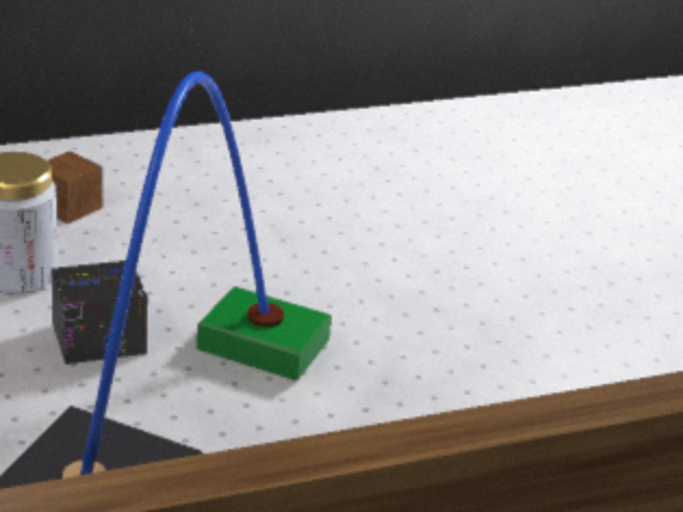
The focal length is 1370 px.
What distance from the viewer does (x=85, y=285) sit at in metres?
1.04

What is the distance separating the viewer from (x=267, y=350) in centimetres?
104.5

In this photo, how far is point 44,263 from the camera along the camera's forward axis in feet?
3.65

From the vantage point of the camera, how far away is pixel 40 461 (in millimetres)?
846

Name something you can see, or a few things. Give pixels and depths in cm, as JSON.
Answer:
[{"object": "cube", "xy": [76, 185], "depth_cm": 121.5}, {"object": "jar", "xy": [14, 222], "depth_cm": 107.8}, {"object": "box", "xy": [94, 311], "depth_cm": 102.5}]

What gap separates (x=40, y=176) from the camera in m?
1.08

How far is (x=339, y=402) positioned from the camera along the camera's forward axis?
40.62 inches

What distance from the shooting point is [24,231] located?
1085 millimetres

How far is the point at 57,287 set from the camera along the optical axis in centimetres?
103.5
